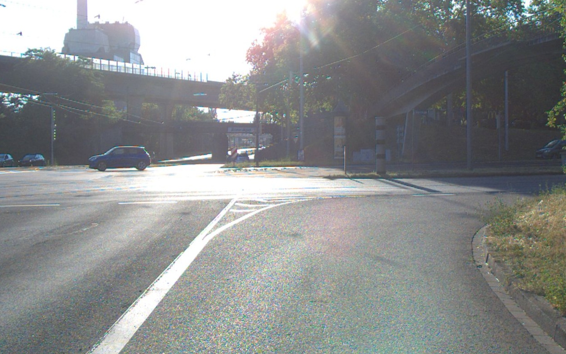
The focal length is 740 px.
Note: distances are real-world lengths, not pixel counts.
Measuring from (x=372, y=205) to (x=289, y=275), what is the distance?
33.0ft

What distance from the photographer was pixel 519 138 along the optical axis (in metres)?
75.0

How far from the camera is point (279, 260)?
382 inches

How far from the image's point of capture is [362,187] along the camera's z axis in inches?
985

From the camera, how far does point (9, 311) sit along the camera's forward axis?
680cm

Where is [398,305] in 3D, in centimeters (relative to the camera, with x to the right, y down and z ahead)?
(113, 119, 716)

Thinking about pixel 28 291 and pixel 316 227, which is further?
pixel 316 227

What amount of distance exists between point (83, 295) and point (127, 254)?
9.03 ft

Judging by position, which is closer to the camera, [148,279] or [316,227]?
[148,279]

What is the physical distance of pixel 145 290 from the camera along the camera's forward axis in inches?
308

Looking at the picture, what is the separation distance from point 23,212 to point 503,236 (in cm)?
1071

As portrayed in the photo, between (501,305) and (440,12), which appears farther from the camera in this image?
(440,12)

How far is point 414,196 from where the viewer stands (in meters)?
21.0

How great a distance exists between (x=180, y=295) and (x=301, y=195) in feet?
46.2

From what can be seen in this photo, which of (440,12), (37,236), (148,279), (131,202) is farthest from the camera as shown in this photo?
(440,12)

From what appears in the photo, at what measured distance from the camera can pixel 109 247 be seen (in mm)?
11014

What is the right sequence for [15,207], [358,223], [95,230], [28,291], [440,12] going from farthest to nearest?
1. [440,12]
2. [15,207]
3. [358,223]
4. [95,230]
5. [28,291]

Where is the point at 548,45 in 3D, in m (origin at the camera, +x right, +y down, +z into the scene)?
(14.29, -6.72, 38.88)

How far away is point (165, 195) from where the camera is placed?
858 inches

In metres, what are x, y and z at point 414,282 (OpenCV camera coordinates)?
(1.49, 1.13, 8.31)

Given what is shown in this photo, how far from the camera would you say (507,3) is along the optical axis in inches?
2876

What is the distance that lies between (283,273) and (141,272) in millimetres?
1706

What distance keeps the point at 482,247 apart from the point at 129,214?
8037 millimetres
